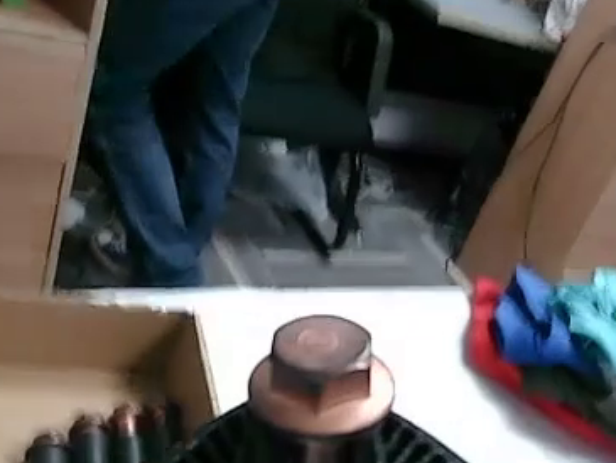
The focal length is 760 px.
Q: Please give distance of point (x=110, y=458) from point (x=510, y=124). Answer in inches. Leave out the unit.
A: 87.5
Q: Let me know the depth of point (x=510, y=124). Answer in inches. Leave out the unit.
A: 95.2
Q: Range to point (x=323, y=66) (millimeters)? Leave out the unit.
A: 2120
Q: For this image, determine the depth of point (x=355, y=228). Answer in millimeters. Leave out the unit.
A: 2315
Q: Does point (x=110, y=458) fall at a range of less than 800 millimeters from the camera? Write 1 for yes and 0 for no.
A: 1
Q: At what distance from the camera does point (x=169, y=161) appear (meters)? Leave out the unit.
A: 1.553
